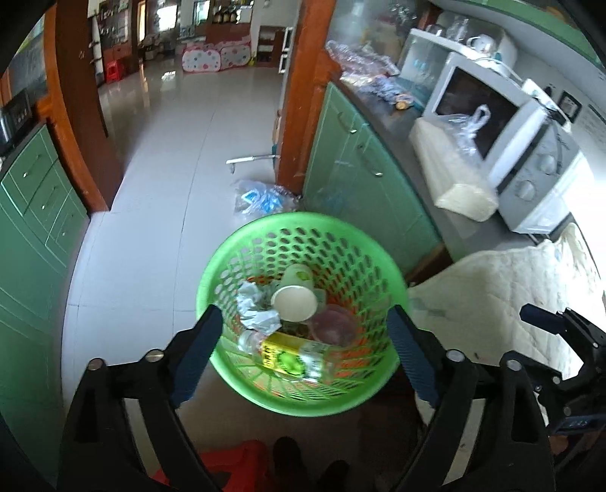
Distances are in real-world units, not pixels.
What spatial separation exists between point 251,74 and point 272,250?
343.3 cm

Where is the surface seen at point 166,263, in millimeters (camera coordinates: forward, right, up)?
(956, -653, -90)

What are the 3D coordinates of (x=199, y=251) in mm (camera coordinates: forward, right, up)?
(1031, -506, -30)

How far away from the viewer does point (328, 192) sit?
872 mm

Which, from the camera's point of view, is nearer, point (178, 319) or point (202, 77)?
point (178, 319)

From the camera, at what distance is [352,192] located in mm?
662

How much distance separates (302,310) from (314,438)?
2.389 feet

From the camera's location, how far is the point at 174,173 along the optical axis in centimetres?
128.6

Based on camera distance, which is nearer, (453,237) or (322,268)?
(453,237)

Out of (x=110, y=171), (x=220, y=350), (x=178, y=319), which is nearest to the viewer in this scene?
(x=220, y=350)

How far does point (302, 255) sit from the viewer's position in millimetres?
395

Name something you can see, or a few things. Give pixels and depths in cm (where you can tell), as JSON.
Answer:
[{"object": "microwave", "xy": [503, 136]}, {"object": "clear round lid", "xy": [333, 325]}, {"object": "yellow-green label", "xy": [292, 355], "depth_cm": 30.1}, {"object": "green perforated basket", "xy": [241, 243], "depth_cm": 30.4}, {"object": "white paper cup", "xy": [295, 301], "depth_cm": 35.0}, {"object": "cream quilted cloth", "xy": [511, 291]}]

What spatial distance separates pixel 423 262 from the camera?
384 millimetres

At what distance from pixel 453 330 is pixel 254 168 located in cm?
140.2

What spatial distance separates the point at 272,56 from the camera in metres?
3.067

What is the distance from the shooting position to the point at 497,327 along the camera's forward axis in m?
0.215

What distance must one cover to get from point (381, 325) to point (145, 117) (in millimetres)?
2587

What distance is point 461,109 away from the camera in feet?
1.315
